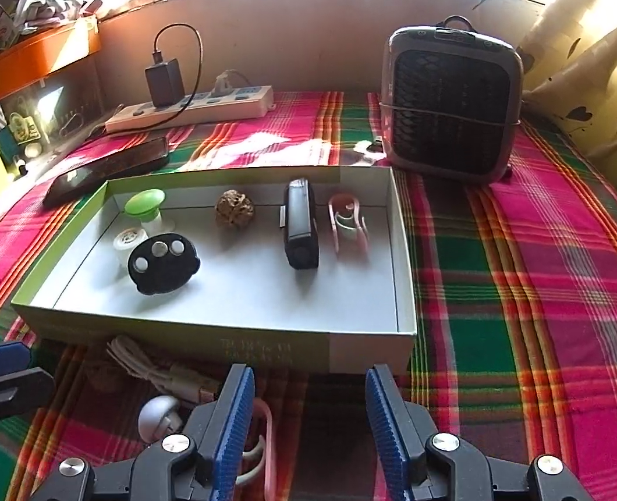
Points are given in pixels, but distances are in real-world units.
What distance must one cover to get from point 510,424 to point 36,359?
28.6 cm

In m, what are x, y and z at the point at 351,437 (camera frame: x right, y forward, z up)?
(0.020, 0.145, -0.084)

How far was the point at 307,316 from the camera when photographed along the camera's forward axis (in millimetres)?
196

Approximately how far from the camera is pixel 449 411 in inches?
5.88

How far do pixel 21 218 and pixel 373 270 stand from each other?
1.307ft

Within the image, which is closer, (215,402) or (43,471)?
(215,402)

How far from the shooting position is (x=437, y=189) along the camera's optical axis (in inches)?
11.48

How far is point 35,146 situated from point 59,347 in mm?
510

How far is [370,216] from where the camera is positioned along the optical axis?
26.0cm

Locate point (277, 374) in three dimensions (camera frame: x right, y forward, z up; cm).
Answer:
(-1.5, 17.2, -6.2)

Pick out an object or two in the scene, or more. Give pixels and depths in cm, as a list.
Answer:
- box [368, 348]: 14.9 cm
- black stick [301, 232]: 21.1 cm
- heater [452, 104]: 25.1 cm
- pink clip [269, 453]: 12.6 cm

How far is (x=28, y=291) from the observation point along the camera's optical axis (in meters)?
0.18

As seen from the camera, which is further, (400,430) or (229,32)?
(229,32)

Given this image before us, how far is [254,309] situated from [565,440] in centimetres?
18.8

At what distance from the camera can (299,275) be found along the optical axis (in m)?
0.22

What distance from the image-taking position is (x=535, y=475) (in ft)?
0.19

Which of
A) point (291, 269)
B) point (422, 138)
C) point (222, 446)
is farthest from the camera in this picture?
point (422, 138)

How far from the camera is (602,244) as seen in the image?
0.758 feet
